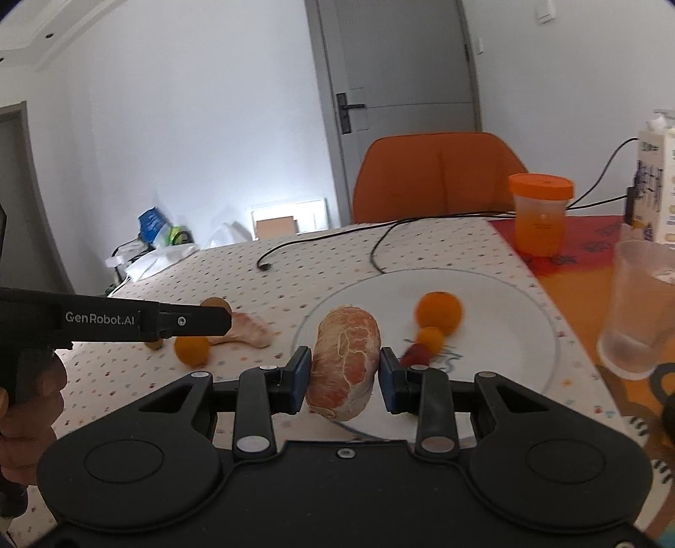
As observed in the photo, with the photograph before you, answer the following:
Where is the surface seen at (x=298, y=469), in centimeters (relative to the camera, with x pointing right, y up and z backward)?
(-0.9, -3.5, -5.0)

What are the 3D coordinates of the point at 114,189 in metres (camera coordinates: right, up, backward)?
(-1.701, 0.647, -1.770)

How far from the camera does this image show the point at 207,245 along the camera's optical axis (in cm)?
168.1

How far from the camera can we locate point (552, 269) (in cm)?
35.4

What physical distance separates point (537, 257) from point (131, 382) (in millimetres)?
534

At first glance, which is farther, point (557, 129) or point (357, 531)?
point (557, 129)

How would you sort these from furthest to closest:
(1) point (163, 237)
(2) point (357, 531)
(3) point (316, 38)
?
1. (1) point (163, 237)
2. (3) point (316, 38)
3. (2) point (357, 531)

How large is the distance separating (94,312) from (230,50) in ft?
6.385

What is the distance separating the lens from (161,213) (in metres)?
1.849

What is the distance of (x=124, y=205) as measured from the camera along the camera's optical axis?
182.7 centimetres

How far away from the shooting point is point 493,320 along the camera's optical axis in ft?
0.843

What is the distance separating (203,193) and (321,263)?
165.3 centimetres

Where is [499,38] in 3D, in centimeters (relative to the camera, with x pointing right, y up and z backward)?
(68.9, 107.9, -98.3)

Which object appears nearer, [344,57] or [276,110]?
[344,57]

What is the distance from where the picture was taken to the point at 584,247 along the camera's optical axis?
0.391 metres

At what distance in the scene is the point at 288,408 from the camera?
91mm

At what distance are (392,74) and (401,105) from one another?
0.184 metres

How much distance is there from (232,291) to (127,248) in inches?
73.07

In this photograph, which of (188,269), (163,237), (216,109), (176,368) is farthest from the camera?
(163,237)

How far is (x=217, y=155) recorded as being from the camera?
5.519 feet

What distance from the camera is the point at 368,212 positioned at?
0.728 m

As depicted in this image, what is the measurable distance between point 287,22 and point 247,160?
87.6 centimetres

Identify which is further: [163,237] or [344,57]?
[163,237]
